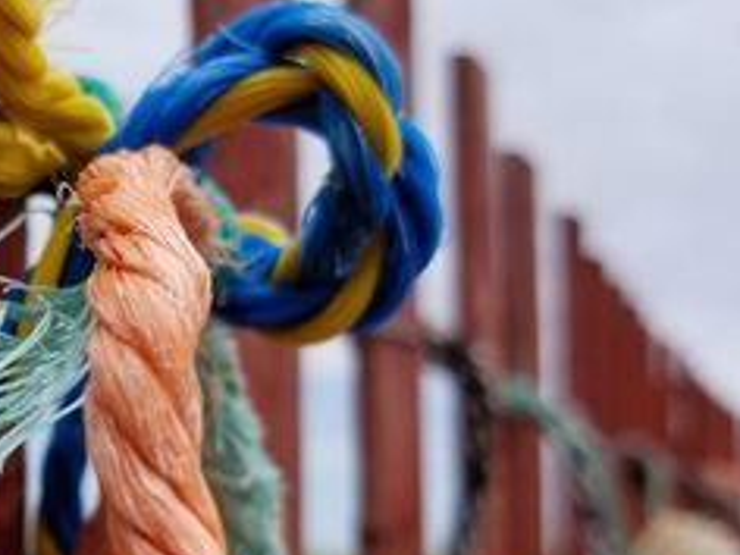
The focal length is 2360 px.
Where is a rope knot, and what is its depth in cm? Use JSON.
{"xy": [355, 189], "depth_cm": 54.8}
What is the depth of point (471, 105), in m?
1.045
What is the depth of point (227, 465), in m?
0.593
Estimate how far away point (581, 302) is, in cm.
127.9
